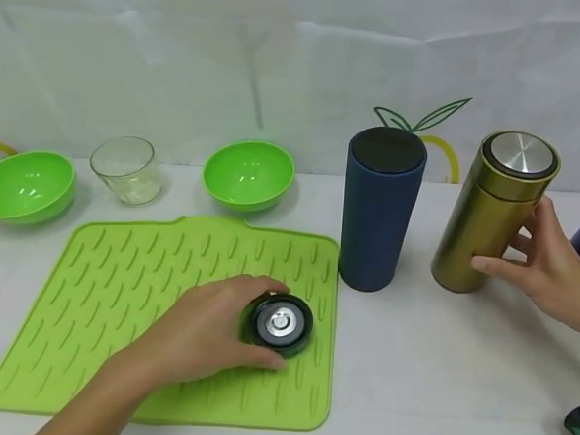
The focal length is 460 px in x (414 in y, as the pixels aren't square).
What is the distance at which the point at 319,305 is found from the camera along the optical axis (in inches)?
20.12

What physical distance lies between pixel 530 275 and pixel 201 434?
34.1 centimetres

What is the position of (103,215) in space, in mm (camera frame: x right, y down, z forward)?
(-232, -5, 609)

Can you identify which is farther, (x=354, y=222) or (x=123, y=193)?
(x=123, y=193)

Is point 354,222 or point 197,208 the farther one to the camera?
point 197,208

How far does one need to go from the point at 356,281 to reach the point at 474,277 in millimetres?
127

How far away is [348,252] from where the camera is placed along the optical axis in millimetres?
486

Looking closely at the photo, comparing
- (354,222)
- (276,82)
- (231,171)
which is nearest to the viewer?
(354,222)

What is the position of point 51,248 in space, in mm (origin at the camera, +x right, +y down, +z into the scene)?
(-277, 38, 581)

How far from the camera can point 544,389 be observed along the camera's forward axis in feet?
1.461

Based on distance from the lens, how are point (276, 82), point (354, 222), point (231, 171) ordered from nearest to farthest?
1. point (354, 222)
2. point (276, 82)
3. point (231, 171)

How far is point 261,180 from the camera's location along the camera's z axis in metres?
0.598

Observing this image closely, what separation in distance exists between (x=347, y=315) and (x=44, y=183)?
407 mm

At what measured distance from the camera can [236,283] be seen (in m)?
0.445

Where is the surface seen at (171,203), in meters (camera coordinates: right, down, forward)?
(-0.150, -0.021, 0.613)

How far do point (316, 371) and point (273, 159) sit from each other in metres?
0.279

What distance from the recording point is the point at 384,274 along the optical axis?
19.73 inches

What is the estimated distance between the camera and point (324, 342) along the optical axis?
488 millimetres

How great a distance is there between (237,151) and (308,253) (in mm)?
167

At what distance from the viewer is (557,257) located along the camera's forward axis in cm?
39.7

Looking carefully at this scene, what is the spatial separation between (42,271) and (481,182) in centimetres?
48.5

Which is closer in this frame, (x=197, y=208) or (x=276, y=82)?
(x=276, y=82)

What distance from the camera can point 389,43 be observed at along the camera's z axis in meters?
0.433
